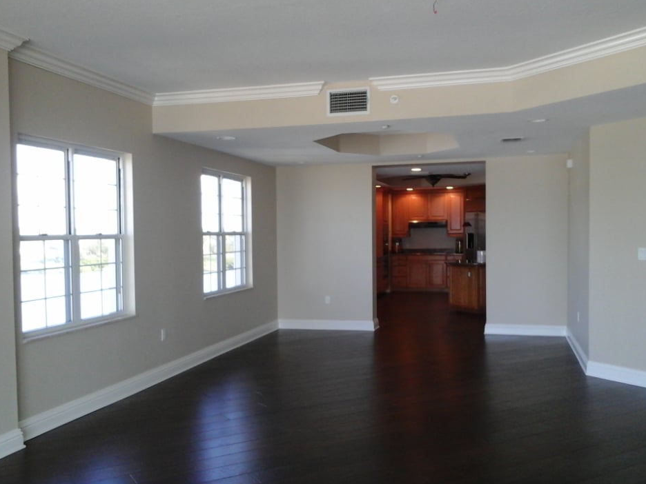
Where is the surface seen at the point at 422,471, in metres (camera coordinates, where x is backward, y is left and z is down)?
(-3.13, -0.57, 1.32)

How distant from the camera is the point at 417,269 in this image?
12210mm

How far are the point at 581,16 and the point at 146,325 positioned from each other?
415 cm

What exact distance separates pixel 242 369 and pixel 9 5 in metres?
3.75

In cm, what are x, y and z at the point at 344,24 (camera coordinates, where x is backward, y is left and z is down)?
(-331, -13, -133)

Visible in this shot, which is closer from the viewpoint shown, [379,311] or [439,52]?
[439,52]

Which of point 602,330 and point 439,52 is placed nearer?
point 439,52

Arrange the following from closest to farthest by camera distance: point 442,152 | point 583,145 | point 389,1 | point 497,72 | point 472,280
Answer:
point 389,1 → point 497,72 → point 583,145 → point 442,152 → point 472,280

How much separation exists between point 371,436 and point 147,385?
7.44ft

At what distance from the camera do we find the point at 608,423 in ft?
12.7

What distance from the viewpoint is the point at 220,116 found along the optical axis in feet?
16.2

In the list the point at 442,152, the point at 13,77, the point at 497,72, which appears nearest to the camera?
the point at 13,77

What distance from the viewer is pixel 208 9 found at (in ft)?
10.1

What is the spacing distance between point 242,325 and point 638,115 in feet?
15.8

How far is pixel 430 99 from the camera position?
4499 millimetres

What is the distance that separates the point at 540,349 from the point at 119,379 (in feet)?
14.8

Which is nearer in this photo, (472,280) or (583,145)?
(583,145)

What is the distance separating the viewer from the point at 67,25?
3317mm

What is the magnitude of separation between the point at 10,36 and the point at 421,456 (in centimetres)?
367

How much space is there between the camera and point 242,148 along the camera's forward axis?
6.08 meters

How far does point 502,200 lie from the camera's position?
23.5ft

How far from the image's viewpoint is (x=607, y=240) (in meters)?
4.99

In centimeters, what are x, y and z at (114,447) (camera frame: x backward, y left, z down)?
(-356, 136, 135)
